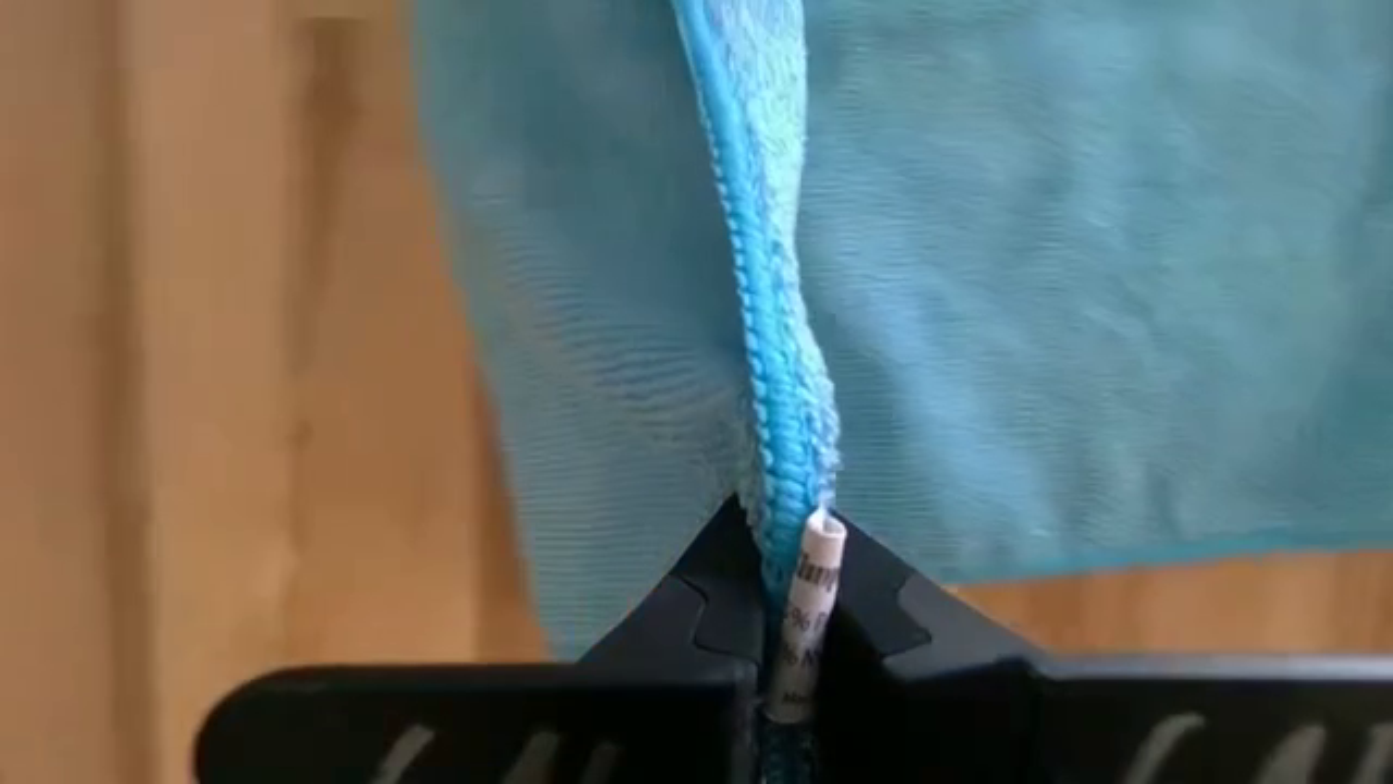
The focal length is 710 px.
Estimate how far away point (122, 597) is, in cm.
19.0
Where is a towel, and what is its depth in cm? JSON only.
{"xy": [1095, 192], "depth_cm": 18.1}
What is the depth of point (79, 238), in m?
0.182
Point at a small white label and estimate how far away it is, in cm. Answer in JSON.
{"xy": [823, 532], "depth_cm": 7.4}
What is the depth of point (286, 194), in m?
0.181
